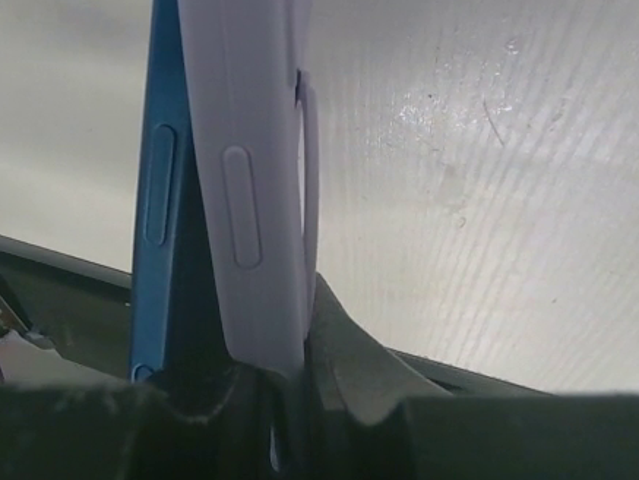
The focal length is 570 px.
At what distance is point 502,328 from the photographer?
0.235m

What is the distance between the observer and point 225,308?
0.269ft

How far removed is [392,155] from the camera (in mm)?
178

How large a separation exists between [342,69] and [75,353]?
364 mm

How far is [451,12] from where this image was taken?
135 mm

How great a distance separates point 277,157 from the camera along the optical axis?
7.1cm

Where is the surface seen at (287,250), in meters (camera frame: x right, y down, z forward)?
(-0.004, 0.001, 0.078)

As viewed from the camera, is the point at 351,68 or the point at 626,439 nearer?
the point at 626,439

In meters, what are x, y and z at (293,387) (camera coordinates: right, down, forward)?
(-0.004, 0.023, 0.090)

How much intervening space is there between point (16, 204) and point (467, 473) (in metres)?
0.298

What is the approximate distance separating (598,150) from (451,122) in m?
0.039

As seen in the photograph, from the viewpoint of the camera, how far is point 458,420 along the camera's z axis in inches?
1.32

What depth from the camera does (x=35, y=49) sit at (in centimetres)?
18.6

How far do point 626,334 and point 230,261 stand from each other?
0.610ft

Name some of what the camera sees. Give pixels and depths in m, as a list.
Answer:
- lilac phone case (253, 72): 0.066 m

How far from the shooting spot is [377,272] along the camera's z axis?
230mm

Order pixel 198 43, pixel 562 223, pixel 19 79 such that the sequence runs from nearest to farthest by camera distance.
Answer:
pixel 198 43 < pixel 562 223 < pixel 19 79

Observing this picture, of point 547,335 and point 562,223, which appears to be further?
point 547,335
